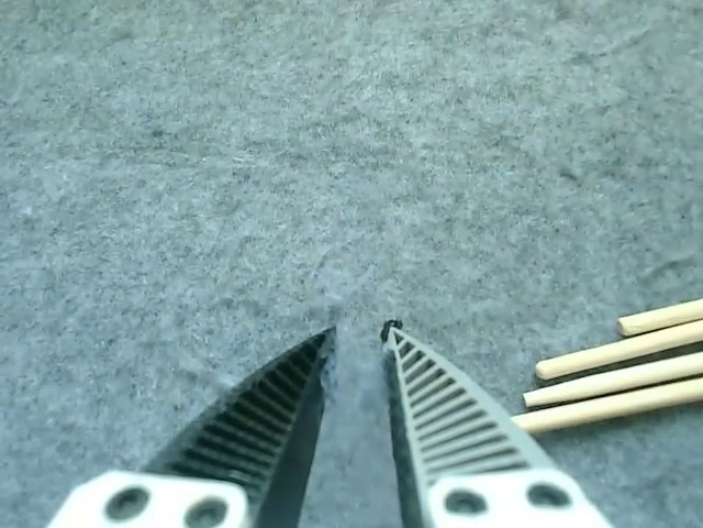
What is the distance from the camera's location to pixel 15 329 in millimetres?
189

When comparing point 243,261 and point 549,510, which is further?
point 243,261

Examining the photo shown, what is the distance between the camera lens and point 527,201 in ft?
0.581

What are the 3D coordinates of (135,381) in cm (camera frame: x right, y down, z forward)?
(-7.5, 4.1, 17.4)

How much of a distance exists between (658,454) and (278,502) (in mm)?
116

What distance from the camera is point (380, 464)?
0.153 meters

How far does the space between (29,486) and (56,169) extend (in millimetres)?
127

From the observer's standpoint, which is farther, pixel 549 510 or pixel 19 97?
pixel 19 97

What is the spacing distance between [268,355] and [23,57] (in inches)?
8.02

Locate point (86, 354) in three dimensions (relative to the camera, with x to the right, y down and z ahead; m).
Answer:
(-0.096, 0.033, 0.181)

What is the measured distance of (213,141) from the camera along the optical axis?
208 mm

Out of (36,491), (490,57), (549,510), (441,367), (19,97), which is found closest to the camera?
(549,510)

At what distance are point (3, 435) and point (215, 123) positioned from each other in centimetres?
14.1

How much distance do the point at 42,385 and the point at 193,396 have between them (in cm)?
5.9

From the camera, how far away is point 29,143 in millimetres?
223

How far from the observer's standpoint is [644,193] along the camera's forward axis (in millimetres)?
172

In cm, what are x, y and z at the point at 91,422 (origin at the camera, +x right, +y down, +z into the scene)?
(-8.9, 5.5, 17.1)

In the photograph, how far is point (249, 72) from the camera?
21.9 cm

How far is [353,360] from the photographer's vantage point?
6.51 inches

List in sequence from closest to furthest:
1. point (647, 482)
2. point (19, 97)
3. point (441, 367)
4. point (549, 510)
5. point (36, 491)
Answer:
point (549, 510) → point (441, 367) → point (647, 482) → point (36, 491) → point (19, 97)

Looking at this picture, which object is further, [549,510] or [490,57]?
[490,57]

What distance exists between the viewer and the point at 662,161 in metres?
0.175

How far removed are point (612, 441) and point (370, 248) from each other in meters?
0.096
